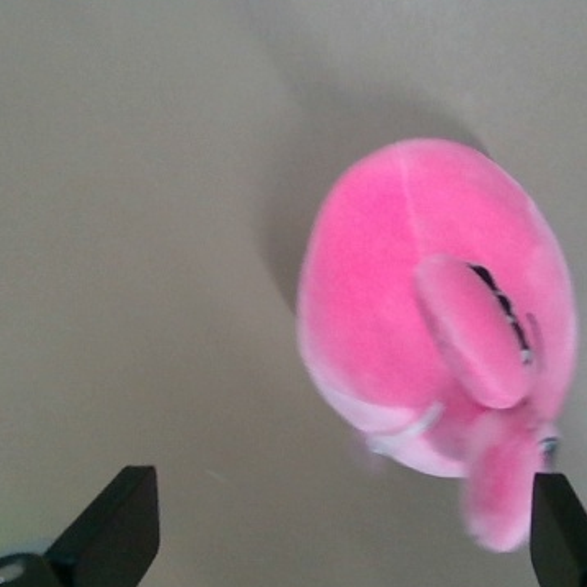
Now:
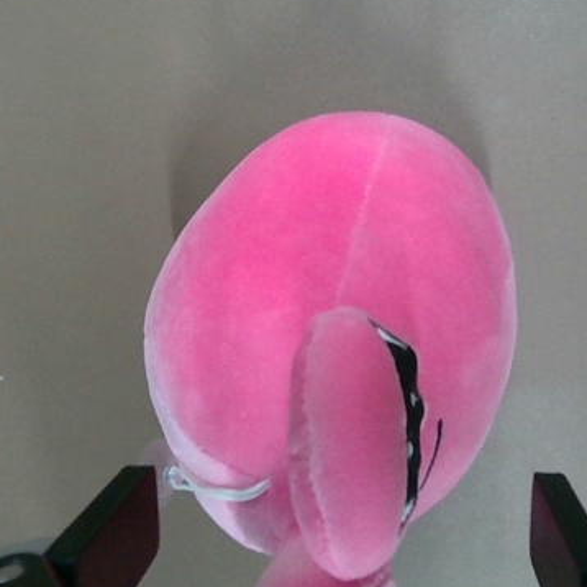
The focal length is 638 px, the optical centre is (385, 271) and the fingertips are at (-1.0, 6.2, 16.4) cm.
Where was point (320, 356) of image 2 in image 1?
[428, 283]
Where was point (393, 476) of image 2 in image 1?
[504, 329]
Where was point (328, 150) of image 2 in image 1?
[369, 183]
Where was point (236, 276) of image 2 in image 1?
[354, 285]
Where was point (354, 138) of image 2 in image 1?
[381, 168]
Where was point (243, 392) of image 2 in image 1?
[394, 354]
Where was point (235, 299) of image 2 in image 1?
[360, 299]
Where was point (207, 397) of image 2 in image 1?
[373, 370]
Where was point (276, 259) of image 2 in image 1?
[372, 261]
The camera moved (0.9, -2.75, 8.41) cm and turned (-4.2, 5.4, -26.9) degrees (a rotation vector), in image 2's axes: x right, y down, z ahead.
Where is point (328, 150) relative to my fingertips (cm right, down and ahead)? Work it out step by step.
Match in image 1: (369, 183)
Lens distortion: small
Corrected for the turn = (369, 183) rotated by (4.2, -5.4, 26.9) degrees = (363, 124)
Disparity in x = 363 − 328 = 35 px
Pixels from centre = 363 − 385 = -22 px
Depth = (focal length × move right − pixels from centre × move ahead) / disparity = (638 × 0.9 − (-22) × 8.41) / 35 = (574.2 − (-185.02)) / 35 = 759.22 / 35 = 21.7 cm
Right of the camera = (x − centre x) × depth / focal length = (328 − 385) × 21.7 / 638 = -1.9 cm
Down from the camera = (y − centre y) × depth / focal length = (150 − 271) × 21.7 / 638 = -4.1 cm
Offset = (right, down, depth) − fingertips = (-1.9, -4.1, 21.7) − (-1.0, 6.2, 16.4) = (-0.9, -10.3, 5.3) cm
Would the fingertips close on that exact spot? no
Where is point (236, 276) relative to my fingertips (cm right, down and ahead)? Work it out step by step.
Match in image 1: (354, 285)
Lens distortion: small
Corrected for the turn = (354, 285) rotated by (4.2, -5.4, 26.9) degrees = (303, 210)
Disparity in x = 303 − 236 = 67 px
Pixels from centre = 303 − 385 = -82 px
Depth = (focal length × move right − pixels from centre × move ahead) / disparity = (638 × 0.9 − (-82) × 8.41) / 67 = (574.2 − (-689.62)) / 67 = 1263.82 / 67 = 18.9 cm
Right of the camera = (x − centre x) × depth / focal length = (236 − 385) × 18.9 / 638 = -4.4 cm
Down from the camera = (y − centre y) × depth / focal length = (276 − 271) × 18.9 / 638 = 0.1 cm
Offset = (right, down, depth) − fingertips = (-4.4, 0.1, 18.9) − (-1.0, 6.2, 16.4) = (-3.4, -6.1, 2.5) cm
Would the fingertips close on that exact spot? no
